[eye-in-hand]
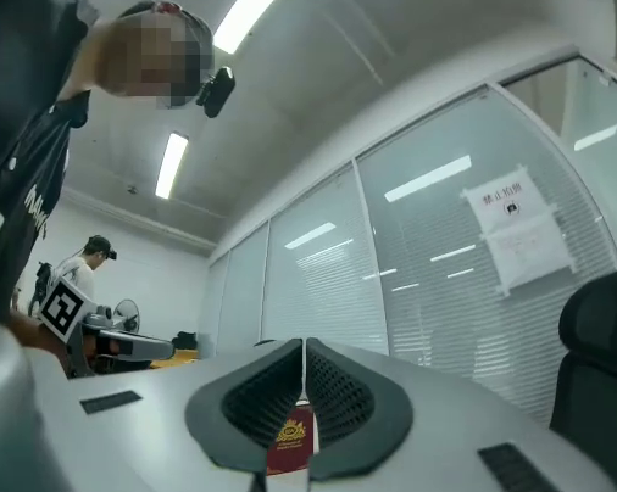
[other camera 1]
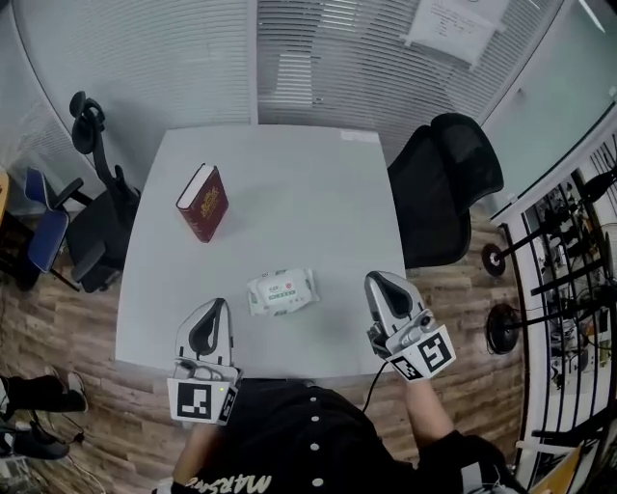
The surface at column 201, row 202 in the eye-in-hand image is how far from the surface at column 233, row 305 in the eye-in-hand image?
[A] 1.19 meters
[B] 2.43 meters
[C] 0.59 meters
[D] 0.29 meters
B
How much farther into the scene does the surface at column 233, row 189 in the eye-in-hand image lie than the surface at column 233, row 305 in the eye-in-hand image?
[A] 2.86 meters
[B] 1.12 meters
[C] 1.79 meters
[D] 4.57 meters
B
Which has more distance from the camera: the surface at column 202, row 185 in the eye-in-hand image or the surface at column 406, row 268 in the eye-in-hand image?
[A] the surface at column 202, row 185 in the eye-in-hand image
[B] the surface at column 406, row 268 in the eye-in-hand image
A
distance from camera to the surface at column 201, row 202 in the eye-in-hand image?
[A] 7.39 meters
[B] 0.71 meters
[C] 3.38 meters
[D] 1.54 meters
C
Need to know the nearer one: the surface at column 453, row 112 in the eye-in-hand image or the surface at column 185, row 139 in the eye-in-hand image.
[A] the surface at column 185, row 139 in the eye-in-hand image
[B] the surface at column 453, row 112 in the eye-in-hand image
B
